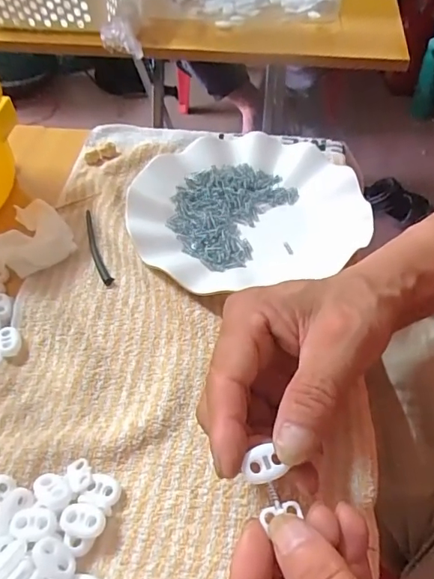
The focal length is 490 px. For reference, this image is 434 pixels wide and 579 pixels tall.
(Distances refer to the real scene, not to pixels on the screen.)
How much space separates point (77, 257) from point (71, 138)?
0.189 m

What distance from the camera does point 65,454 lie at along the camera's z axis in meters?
0.272

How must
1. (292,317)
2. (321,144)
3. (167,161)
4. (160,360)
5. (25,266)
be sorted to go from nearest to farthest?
(292,317), (160,360), (25,266), (167,161), (321,144)

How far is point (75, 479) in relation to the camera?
26.1 cm

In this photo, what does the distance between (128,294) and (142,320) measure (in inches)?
1.05

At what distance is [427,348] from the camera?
0.356 m

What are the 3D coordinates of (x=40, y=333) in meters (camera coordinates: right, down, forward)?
(-0.118, 0.030, 0.327)

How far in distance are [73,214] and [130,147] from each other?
0.329 ft

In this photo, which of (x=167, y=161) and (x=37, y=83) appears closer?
(x=167, y=161)

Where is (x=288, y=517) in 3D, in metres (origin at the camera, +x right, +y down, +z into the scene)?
(0.029, 0.093, 0.198)

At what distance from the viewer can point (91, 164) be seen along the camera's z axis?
0.456 metres

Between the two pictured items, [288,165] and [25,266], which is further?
[288,165]

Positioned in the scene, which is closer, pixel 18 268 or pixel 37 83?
pixel 18 268

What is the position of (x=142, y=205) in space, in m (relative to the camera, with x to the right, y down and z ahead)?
(-0.059, -0.067, 0.389)

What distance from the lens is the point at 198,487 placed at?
264mm

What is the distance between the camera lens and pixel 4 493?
25.5cm

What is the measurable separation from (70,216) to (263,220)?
6.28 inches

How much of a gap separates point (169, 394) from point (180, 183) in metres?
0.194

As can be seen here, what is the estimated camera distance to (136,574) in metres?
0.238

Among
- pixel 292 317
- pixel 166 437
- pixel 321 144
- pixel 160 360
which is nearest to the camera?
pixel 292 317

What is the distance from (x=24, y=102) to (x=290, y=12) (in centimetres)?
104.2

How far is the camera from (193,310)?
12.96 inches

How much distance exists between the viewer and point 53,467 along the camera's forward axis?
27.0cm
